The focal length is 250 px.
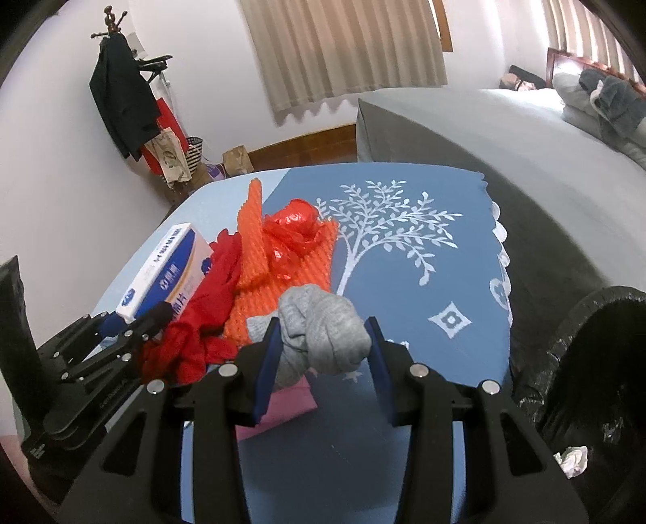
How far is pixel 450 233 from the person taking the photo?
0.768ft

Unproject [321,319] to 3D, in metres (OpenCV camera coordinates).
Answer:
(-0.001, 0.024, 0.106)

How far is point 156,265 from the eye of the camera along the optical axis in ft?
0.554

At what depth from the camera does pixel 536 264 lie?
0.363 meters

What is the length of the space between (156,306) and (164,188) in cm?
175.6

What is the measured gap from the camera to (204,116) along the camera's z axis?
64.02 inches

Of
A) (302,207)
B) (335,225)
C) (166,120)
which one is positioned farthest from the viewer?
(166,120)

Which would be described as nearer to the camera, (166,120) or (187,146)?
(166,120)

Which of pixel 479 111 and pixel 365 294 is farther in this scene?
pixel 479 111

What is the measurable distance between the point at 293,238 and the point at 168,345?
144mm

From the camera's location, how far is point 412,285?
0.203 m

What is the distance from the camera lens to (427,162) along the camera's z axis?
774 millimetres

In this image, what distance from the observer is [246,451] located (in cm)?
13.1

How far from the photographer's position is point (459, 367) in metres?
0.144

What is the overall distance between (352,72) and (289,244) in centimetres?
198.5

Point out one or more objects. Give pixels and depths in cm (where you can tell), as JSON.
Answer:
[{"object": "blue table cloth", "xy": [403, 282], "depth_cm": 20.8}, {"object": "crumpled red plastic bag", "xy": [294, 225], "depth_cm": 22.1}, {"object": "white tissue", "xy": [571, 459]}, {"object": "black bag", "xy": [597, 362]}, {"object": "balled grey sock", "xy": [323, 326], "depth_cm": 10.4}]

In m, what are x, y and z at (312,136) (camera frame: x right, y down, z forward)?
(-0.107, -1.088, 1.902)

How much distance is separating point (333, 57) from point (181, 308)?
2.041 meters
